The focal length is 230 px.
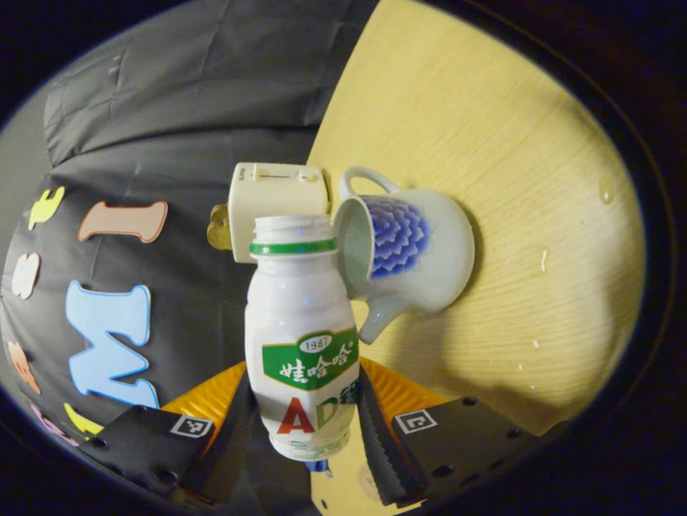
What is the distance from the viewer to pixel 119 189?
0.420 m

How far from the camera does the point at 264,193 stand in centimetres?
29.5

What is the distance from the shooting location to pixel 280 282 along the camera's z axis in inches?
3.48

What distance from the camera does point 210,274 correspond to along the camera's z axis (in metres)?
0.453

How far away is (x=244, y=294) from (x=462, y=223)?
0.471 m

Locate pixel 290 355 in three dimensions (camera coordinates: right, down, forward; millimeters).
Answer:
(-20, 45, 84)

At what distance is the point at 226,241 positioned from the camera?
39.6cm

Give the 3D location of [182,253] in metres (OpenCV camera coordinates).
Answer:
(-0.378, -0.015, 0.443)

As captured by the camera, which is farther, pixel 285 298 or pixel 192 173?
pixel 192 173

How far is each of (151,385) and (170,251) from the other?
14.60 inches

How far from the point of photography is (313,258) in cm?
9.0

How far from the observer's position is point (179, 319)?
1.256ft

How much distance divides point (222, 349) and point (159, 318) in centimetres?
16.7

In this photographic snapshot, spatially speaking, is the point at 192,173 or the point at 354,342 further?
the point at 192,173

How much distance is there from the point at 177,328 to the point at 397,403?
0.485 metres

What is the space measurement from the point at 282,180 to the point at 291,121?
31.8 centimetres

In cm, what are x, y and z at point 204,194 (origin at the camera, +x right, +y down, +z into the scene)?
(-37.7, -20.7, 52.7)

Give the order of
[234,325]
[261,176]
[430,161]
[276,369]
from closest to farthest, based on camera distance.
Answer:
[276,369], [430,161], [261,176], [234,325]

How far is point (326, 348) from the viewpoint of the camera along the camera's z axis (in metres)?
0.088

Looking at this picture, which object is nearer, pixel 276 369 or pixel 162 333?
pixel 276 369

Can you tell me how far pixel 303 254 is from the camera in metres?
0.087

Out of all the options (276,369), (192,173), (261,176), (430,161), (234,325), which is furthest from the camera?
(192,173)

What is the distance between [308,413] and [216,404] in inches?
1.83
